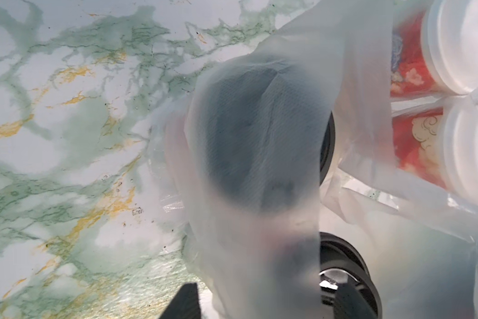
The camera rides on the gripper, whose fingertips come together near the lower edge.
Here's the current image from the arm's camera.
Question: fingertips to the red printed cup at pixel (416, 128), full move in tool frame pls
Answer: right 6.1 inches, down 2.0 inches, forward 8.2 inches

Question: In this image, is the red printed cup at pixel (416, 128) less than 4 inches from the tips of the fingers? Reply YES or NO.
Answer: NO

